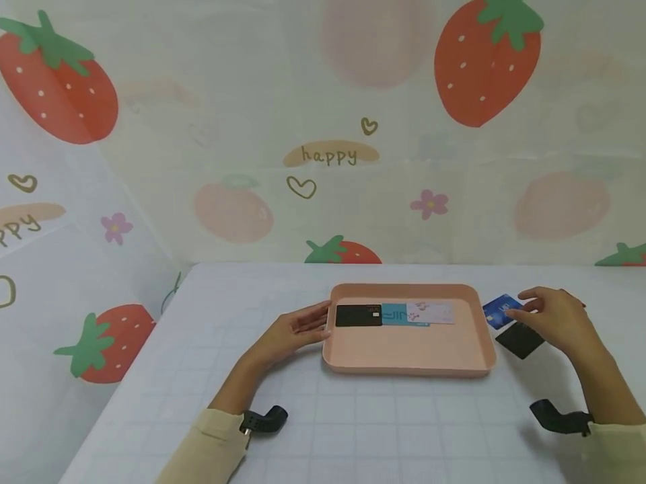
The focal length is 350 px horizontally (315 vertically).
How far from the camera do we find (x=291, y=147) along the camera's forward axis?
0.580m

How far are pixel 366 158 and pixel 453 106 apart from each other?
0.519ft

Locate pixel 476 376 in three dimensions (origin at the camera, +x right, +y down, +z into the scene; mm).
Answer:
(242, 236, 529)

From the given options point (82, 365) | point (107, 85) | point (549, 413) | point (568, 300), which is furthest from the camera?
point (82, 365)

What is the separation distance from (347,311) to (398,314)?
9.8 centimetres

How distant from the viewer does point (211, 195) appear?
2.247ft

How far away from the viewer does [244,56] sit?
500 millimetres

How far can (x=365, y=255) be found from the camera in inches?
29.02

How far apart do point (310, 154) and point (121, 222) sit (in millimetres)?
401

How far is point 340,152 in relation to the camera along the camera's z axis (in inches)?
22.55

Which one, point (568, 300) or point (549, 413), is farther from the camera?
point (568, 300)

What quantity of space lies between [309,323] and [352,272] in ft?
0.601

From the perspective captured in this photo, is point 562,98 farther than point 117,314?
No

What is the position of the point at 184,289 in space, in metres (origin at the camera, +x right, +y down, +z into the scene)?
(-0.287, 0.110, 0.746)

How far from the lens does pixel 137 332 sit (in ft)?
2.342

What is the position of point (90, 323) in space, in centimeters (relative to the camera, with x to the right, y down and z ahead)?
(-39.8, 15.5, 62.7)

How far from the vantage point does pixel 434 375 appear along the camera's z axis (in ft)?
1.761

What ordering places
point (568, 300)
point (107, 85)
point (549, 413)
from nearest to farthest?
point (549, 413) → point (568, 300) → point (107, 85)

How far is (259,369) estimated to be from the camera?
0.537 meters

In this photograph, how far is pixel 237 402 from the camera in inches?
19.86

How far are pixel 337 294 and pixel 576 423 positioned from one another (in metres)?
0.416

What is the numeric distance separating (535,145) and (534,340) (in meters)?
0.359

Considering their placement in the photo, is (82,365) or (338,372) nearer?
(338,372)
